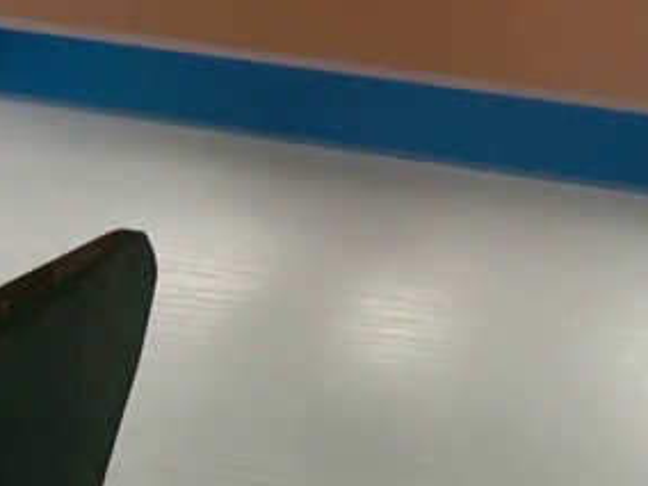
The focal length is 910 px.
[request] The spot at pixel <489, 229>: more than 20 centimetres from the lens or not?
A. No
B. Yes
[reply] B
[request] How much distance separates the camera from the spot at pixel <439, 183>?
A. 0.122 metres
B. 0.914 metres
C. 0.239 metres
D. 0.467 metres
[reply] D
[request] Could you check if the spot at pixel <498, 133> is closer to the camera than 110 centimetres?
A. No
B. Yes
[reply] B
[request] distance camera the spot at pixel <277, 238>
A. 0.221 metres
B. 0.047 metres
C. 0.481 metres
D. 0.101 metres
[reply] C
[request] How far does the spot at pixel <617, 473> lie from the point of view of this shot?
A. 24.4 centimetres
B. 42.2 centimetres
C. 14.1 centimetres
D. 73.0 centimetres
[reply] B
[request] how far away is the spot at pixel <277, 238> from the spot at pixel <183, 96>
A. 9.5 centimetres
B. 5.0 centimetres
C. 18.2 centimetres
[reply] A
